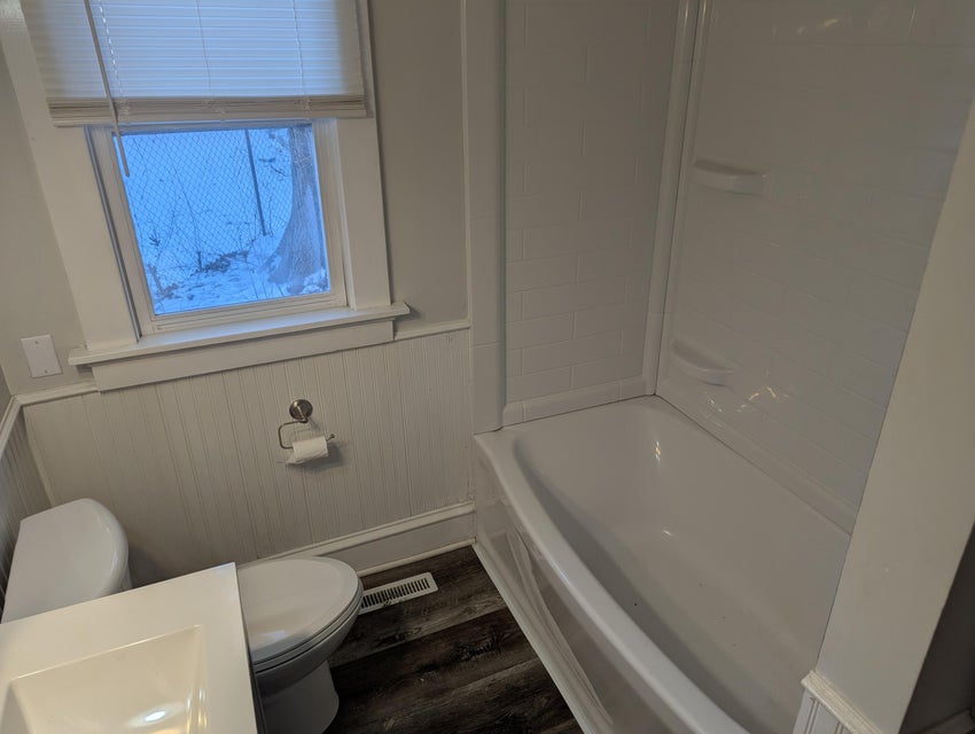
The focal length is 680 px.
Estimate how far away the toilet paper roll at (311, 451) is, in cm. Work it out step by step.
Edge pixels: (287, 455), (328, 446)
Physical span ≈ 13.4 cm
Span in the image = √((328 − 287)² + (455 − 446)²) = 42 px
Depth = focal length × physical span ÷ span in the image = 680 × 13.4 ÷ 42 = 217.0 cm
